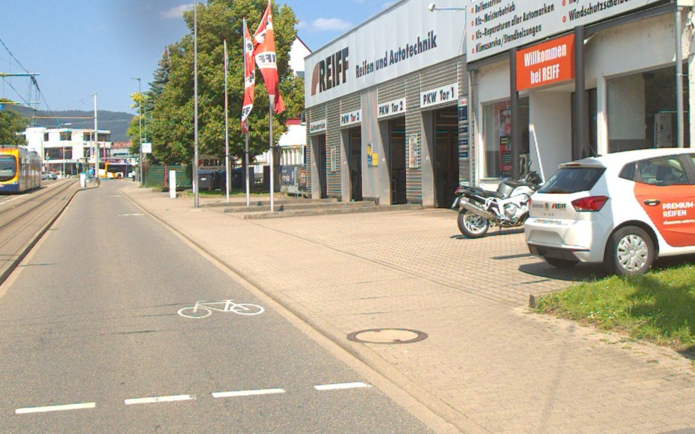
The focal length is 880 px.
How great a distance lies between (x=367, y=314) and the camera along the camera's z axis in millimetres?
9222

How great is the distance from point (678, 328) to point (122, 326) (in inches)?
206

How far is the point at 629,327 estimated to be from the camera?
7.87 m

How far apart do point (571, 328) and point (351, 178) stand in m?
29.7

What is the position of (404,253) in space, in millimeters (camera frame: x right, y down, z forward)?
(957, 583, 15019)

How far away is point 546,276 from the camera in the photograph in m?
11.3

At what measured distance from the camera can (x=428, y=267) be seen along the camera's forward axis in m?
13.0

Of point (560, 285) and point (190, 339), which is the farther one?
point (560, 285)

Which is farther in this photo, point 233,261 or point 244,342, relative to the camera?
point 233,261

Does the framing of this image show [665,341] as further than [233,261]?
No

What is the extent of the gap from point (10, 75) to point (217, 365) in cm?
4451

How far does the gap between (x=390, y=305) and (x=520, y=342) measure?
2.47 m

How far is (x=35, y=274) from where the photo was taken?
46.6 feet

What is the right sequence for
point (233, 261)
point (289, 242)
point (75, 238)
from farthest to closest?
point (75, 238) > point (289, 242) > point (233, 261)

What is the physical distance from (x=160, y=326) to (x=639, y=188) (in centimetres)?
582

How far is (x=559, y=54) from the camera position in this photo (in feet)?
63.4

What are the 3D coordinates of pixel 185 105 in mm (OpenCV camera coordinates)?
(-9202, -6029, 49644)

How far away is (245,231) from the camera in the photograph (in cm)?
2167

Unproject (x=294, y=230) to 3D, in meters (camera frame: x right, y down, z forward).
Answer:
(-1.29, 0.32, 21.29)

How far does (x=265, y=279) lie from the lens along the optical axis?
40.6 feet

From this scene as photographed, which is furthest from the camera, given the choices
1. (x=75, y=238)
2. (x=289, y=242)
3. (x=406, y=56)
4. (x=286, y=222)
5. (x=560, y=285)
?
(x=406, y=56)

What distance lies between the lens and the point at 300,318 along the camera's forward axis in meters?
9.37

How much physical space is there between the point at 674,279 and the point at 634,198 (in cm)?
171
